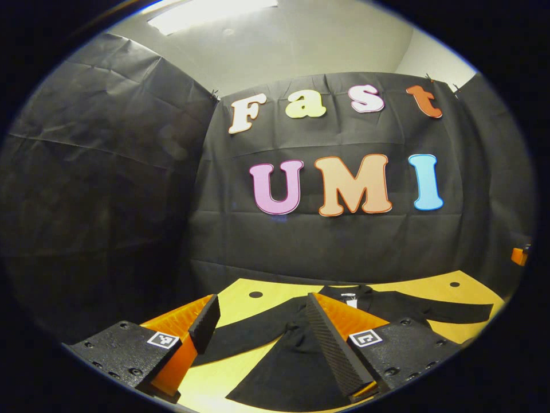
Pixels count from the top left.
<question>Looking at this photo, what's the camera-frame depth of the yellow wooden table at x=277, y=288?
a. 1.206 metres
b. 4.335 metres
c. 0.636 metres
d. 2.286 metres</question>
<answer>c. 0.636 metres</answer>
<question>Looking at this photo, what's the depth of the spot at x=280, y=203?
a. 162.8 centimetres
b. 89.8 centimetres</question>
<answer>b. 89.8 centimetres</answer>
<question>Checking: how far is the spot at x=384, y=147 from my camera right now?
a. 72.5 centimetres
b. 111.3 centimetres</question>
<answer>a. 72.5 centimetres</answer>
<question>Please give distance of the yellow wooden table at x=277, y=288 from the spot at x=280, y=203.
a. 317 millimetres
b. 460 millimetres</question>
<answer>b. 460 millimetres</answer>
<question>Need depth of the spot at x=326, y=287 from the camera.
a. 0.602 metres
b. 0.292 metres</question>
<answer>a. 0.602 metres</answer>
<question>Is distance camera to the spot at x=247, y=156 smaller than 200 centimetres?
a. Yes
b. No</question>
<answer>a. Yes</answer>
